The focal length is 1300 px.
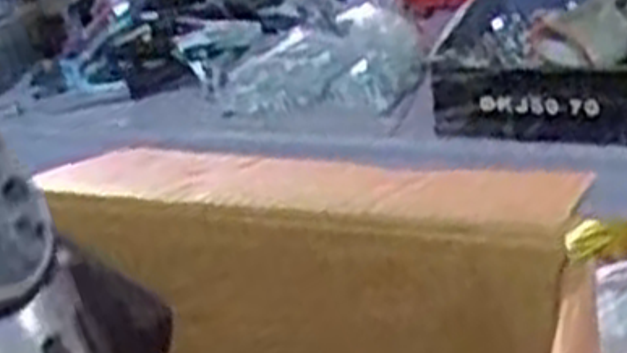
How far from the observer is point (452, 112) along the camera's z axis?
1.07 metres

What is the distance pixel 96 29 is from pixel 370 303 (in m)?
0.71

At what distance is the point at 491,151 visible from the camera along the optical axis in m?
1.03

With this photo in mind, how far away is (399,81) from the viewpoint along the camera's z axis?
47.08 inches

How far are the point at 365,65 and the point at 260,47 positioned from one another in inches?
5.35

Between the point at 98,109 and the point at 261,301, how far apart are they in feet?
1.94

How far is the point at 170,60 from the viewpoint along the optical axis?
1321 millimetres

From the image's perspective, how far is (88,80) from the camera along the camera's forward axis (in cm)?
128.9

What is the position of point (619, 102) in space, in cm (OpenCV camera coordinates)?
(24.5, -5.9, 105.5)

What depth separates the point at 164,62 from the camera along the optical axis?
1318 mm

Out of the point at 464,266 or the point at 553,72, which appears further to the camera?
the point at 553,72

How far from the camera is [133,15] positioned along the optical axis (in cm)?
140.2

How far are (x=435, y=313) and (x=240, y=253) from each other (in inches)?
4.47

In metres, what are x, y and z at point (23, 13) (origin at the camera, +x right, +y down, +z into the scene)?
(-0.332, -0.186, 1.478)

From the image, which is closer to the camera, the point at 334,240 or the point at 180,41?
the point at 334,240

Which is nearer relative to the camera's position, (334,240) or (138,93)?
(334,240)

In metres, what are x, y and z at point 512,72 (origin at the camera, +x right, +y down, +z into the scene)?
(0.166, -0.087, 1.093)

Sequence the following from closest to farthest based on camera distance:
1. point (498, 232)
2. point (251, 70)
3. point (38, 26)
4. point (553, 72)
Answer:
1. point (498, 232)
2. point (553, 72)
3. point (251, 70)
4. point (38, 26)

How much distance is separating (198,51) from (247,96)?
0.13 metres

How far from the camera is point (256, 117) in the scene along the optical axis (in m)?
1.19

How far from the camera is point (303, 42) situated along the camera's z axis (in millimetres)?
1285

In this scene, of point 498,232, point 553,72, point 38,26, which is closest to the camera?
point 498,232

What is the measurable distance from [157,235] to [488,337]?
19.2cm
